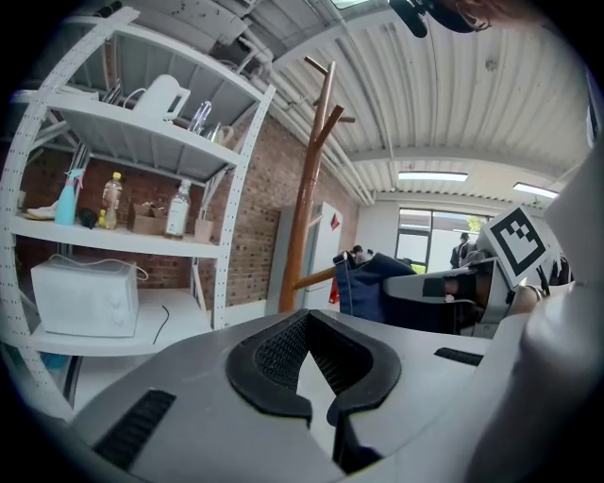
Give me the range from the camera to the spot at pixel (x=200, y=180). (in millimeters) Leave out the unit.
862

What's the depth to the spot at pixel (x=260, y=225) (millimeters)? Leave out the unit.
1478

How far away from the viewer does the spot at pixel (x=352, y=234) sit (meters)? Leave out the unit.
3.783

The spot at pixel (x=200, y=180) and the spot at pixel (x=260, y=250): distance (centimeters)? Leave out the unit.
89.3

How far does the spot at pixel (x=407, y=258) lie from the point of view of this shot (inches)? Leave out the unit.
124.4

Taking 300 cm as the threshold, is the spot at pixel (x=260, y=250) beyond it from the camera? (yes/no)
no

